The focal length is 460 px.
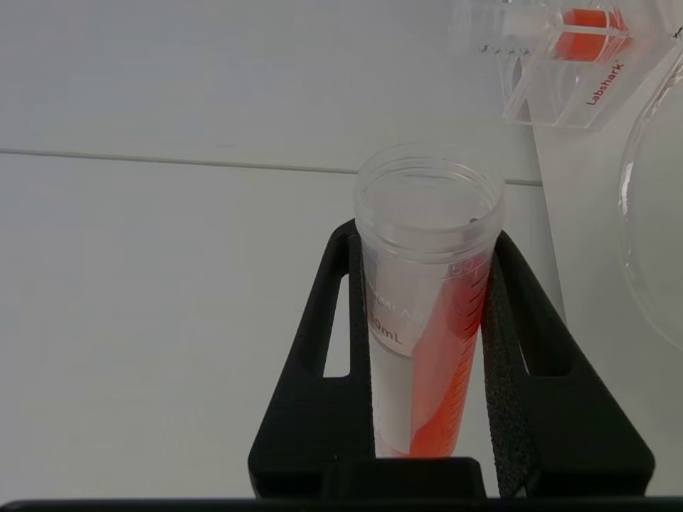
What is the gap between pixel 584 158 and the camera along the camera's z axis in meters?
0.361

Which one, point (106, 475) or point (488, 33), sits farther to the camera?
point (106, 475)

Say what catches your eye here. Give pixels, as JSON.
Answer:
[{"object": "tube", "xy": [428, 305]}]

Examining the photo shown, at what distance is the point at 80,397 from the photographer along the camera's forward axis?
1.200 feet

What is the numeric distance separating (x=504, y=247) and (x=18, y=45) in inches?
20.95

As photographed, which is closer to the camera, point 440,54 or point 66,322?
point 66,322

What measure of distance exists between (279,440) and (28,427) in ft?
1.244

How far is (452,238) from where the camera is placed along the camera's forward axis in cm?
10.1

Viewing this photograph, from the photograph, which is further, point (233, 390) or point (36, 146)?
point (36, 146)

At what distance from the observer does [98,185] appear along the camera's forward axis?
42.3 cm

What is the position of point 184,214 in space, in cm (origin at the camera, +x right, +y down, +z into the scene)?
(-13.7, -3.7, 41.7)

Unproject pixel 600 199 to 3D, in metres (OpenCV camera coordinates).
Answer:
(0.204, -0.045, 0.344)

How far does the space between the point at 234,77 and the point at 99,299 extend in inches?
9.48

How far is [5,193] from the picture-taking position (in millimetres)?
419

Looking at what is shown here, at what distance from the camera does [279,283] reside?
0.393 metres

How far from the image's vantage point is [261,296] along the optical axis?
39.0cm

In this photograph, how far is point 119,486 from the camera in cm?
34.1

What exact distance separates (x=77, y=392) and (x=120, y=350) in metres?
0.042
